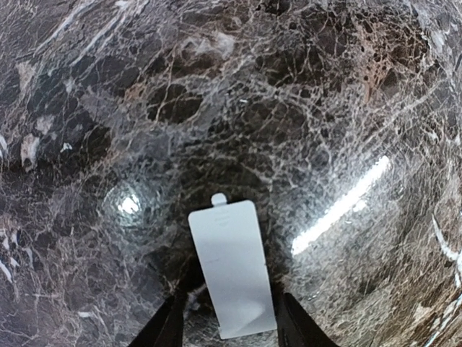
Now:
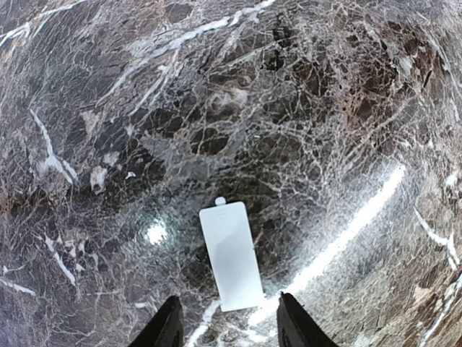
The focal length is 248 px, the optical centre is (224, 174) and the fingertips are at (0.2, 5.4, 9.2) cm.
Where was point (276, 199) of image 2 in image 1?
[265, 193]
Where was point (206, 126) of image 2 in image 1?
[171, 81]
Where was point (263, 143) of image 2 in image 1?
[252, 111]
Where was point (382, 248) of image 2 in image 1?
[391, 263]
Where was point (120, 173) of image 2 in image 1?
[54, 144]
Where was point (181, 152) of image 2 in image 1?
[133, 118]
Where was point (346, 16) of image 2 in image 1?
out of view
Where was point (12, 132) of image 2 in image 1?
out of view
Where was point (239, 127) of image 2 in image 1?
[219, 86]
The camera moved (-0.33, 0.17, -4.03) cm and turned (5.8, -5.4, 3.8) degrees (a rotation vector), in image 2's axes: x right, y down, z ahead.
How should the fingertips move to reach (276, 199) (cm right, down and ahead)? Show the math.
Same point in image 1: (265, 193)
Lens distortion: small
With the camera's turn undone = (265, 193) rotated by (-5.8, 5.4, -3.8) degrees = (292, 216)
Disparity in y = 216 - 199 = 17 px
Pixels from centre = 216 - 174 = 42 px
Depth = (focal length * move down - pixels from centre * move ahead) / disparity = (248 * 0.17 - 42 * (-4.03)) / 17 = (42.16 - (-169.26)) / 17 = 211.42 / 17 = 12.4 cm
Right of the camera = (x - centre x) * depth / focal length = (276 - 224) * 12.4 / 248 = 2.6 cm
Down from the camera = (y - centre y) * depth / focal length = (199 - 174) * 12.4 / 248 = 1.2 cm
Offset = (right, down, depth) - fingertips = (2.6, 1.2, 12.4) - (0.2, 5.4, 9.2) = (2.4, -4.2, 3.2) cm
Is that point where the fingertips would close? no
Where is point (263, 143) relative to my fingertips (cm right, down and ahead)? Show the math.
Same point in image 1: (252, 111)
Lens distortion: small
With the camera's turn undone = (252, 111) rotated by (-5.8, 5.4, -3.8) degrees = (272, 134)
Disparity in x = 272 - 263 = 9 px, too small to triangulate
Depth ~ 12.6 cm
Right of the camera = (x - centre x) * depth / focal length = (263 - 224) * 12.6 / 248 = 2.0 cm
Down from the camera = (y - centre y) * depth / focal length = (143 - 174) * 12.6 / 248 = -1.6 cm
Offset = (right, down, depth) - fingertips = (2.0, -1.6, 12.6) - (0.2, 5.4, 9.2) = (1.8, -7.0, 3.4) cm
Is that point where the fingertips would close? no
